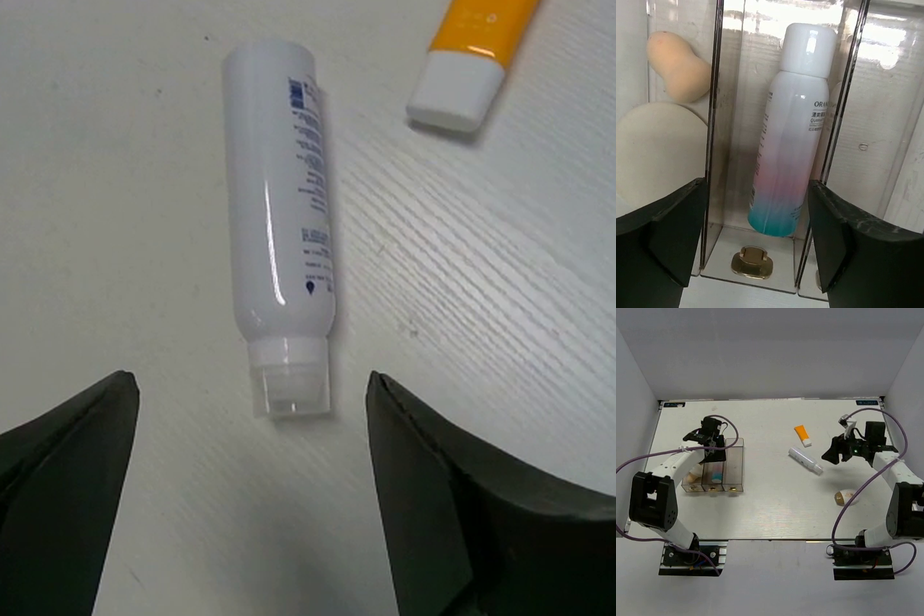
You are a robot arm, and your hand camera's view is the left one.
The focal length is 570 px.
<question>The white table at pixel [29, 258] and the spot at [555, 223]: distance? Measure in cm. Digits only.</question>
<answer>26.9</answer>
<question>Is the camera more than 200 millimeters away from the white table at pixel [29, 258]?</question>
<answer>Yep</answer>
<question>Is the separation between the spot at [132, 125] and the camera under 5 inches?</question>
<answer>Nope</answer>
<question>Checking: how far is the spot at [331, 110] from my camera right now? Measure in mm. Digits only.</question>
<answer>278</answer>
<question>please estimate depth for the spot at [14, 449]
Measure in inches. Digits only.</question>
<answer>3.5</answer>
